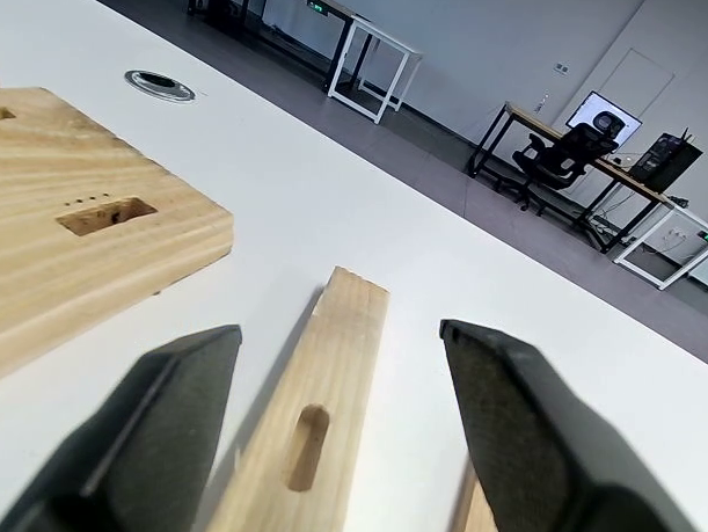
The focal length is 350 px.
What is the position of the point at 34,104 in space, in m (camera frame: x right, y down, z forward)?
(-0.184, -0.093, 0.206)

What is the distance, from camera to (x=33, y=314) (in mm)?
118

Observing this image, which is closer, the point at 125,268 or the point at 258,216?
the point at 125,268

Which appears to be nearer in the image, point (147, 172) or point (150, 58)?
point (147, 172)

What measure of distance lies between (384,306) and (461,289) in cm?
13.4

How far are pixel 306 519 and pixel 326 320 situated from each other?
3.36 inches

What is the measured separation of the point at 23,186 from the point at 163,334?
90mm

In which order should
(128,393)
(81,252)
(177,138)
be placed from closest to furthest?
1. (128,393)
2. (81,252)
3. (177,138)

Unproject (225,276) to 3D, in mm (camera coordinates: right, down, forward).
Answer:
(-72, 6, 198)

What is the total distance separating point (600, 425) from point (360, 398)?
0.10m

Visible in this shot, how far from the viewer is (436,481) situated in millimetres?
156

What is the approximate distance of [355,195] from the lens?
1.164 feet

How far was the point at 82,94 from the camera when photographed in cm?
28.6

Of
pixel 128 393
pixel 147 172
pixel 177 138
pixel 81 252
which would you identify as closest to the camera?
pixel 128 393

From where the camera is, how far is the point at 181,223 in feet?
0.60

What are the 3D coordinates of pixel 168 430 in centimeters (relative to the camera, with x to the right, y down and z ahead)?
(-3.3, 2.9, 6.1)

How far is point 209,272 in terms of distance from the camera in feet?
0.64

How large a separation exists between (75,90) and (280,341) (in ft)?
0.90

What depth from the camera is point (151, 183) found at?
0.644ft

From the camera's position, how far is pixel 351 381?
14.6 centimetres

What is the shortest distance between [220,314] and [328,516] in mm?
107

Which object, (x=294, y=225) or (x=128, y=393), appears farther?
(x=294, y=225)

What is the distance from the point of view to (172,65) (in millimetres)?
398
